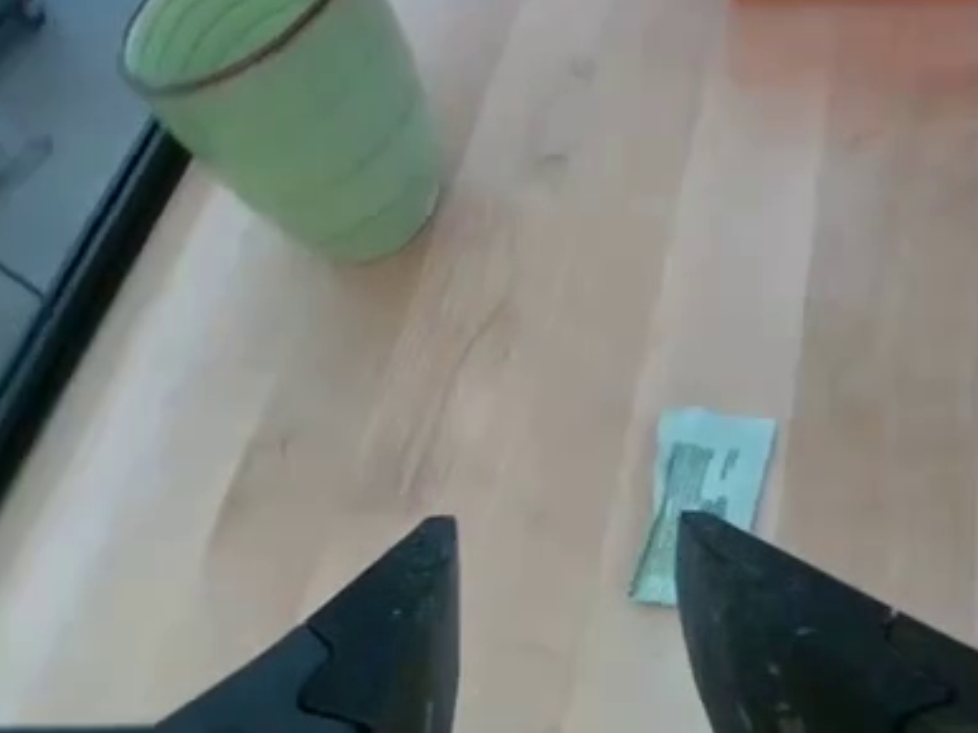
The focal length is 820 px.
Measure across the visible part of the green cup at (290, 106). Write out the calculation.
Actual size ≈ 7.8 cm
Endpoints: (210, 167), (398, 25)
Size in pixels = √((398 - 210)² + (167 - 25)²) = 236 px
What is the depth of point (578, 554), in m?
0.23
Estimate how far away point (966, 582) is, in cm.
19.7
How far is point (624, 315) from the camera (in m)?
0.27
